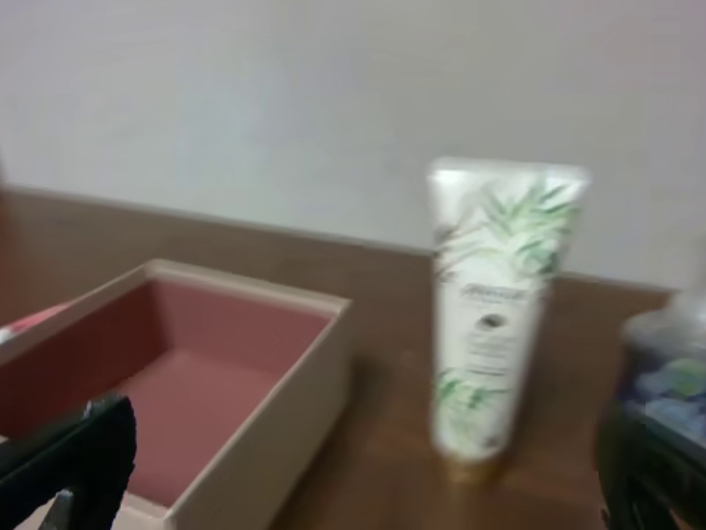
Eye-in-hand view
Are both of these false from the camera's view: 'the tube is left of the gripper' and 'the gripper is right of the tube'? -> yes
Told to pick the object farther left in the photo, which should the robot choose: the bottle at column 702, row 373 or the tube? -> the tube
Would the bottle at column 702, row 373 appear on the right or left if this photo were shown unmirrored? -> right
